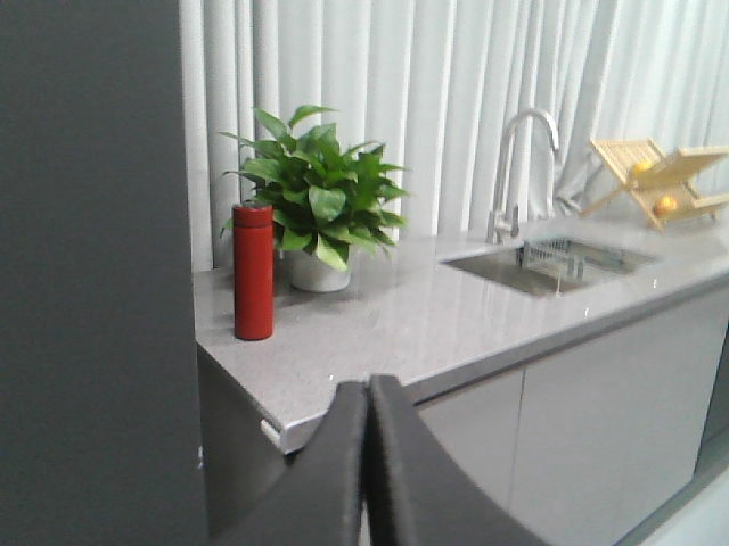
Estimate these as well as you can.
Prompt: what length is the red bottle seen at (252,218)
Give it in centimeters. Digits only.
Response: 23.2

